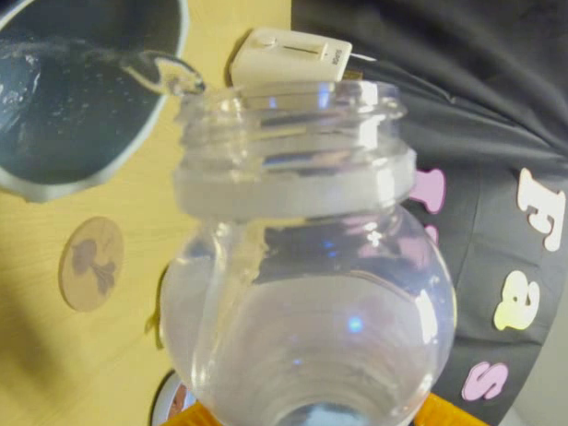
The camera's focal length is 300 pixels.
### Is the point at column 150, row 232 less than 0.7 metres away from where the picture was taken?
yes

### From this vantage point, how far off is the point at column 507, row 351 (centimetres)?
about 82.2 centimetres

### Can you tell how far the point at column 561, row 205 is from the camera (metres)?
about 0.922 metres

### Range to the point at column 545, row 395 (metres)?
about 0.809 metres

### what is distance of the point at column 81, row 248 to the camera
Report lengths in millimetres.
about 201 millimetres

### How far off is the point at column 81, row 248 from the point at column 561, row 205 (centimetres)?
about 154.7 centimetres

